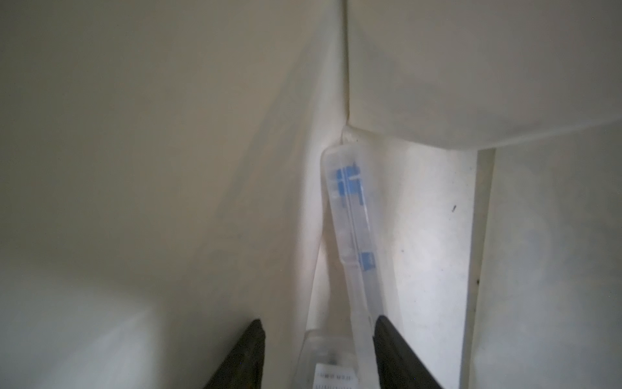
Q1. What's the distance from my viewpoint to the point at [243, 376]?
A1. approx. 68mm

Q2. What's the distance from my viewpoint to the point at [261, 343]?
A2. approx. 88mm

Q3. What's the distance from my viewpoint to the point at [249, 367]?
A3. approx. 74mm

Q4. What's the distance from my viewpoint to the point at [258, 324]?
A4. approx. 88mm

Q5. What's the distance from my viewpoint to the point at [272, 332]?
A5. approx. 112mm

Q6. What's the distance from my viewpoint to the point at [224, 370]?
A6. approx. 66mm

